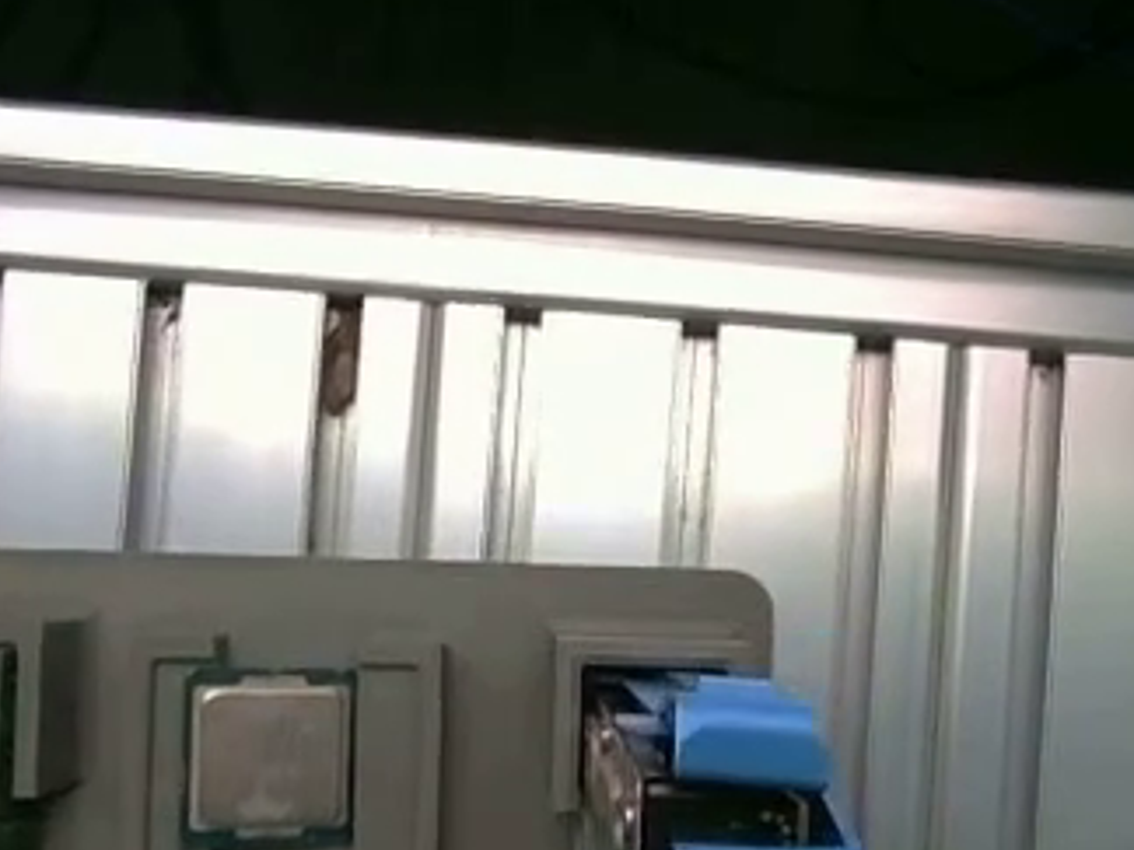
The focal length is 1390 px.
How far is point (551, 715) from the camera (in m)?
0.30
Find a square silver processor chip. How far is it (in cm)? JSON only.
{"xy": [267, 778], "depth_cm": 28.8}
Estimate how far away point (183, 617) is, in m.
0.30
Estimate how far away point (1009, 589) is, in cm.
31.6
